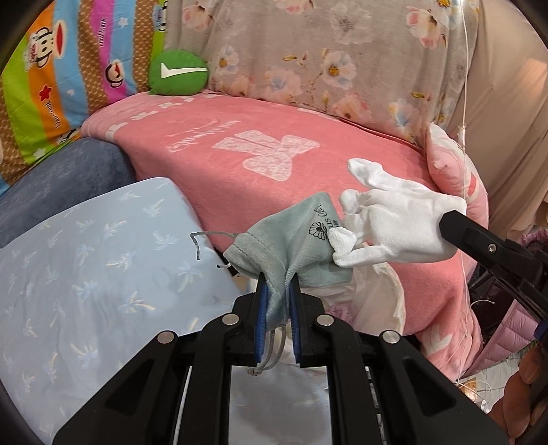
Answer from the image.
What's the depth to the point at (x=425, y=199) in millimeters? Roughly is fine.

114

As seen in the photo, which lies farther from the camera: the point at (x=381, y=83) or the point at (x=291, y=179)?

point at (x=381, y=83)

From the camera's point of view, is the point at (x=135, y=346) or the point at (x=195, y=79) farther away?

point at (x=195, y=79)

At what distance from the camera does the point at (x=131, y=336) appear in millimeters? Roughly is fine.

202

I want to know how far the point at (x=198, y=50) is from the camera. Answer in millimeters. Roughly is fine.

872

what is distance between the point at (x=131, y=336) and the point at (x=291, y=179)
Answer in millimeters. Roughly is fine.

400

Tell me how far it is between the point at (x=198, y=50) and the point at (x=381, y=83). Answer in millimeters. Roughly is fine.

995

